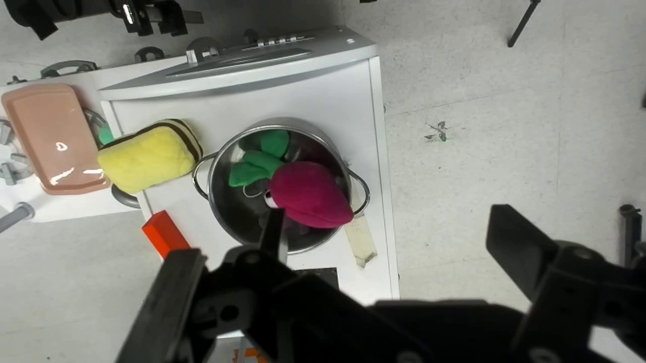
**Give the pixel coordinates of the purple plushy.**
(313,193)

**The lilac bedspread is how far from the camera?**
Not in this picture

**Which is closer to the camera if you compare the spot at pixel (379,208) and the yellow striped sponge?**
The yellow striped sponge

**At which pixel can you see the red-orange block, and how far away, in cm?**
(166,234), 37.2 cm

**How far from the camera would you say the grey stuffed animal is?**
Not in the image

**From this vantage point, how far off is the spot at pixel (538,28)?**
Approximately 103.0 cm

